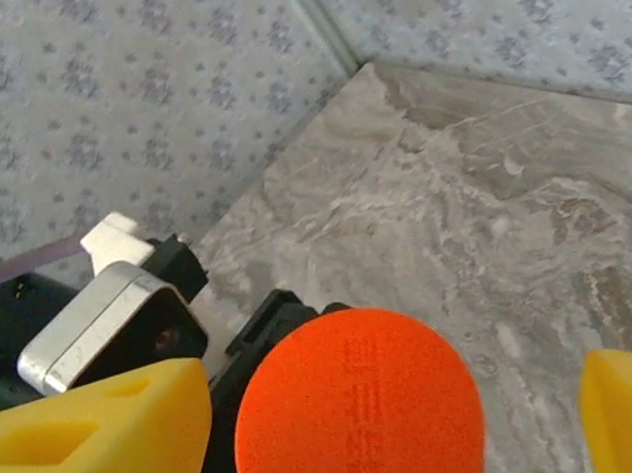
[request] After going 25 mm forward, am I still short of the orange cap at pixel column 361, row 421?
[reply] no
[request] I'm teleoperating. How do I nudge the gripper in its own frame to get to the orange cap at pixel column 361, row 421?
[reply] 6 mm to the left, 21 mm down, 10 mm forward
